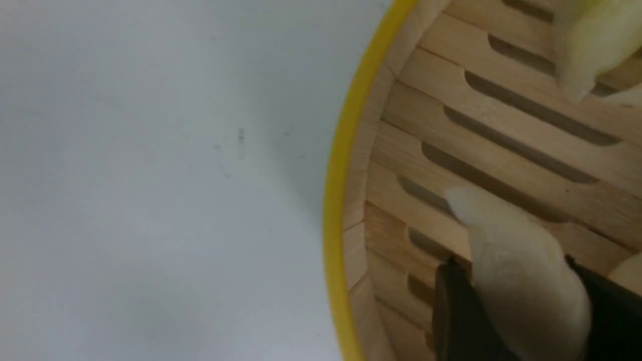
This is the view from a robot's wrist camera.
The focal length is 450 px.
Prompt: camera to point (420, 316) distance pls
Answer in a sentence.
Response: The depth at point (420, 316) is 168 mm.

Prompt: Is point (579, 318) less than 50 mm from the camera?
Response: no

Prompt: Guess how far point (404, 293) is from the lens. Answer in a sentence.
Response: The z-distance from the camera to point (404, 293) is 170 mm.

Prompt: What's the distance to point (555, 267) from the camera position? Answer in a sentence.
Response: Relative to the camera, point (555, 267) sits at a depth of 113 mm.

